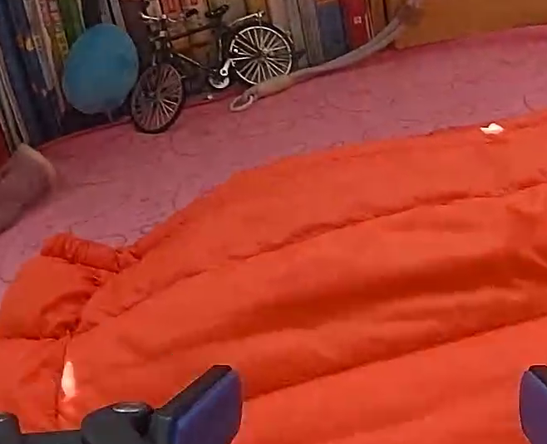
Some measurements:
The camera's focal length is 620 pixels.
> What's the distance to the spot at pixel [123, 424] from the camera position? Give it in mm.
About 98 mm from the camera.
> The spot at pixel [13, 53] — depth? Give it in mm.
Close to 509 mm.
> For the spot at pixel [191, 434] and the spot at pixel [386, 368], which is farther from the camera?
That would be the spot at pixel [386, 368].
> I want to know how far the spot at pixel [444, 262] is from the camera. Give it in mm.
Its depth is about 195 mm.
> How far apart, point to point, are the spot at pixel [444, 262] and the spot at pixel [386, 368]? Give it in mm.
It's about 40 mm.
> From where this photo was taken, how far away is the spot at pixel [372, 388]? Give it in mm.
177 mm from the camera.
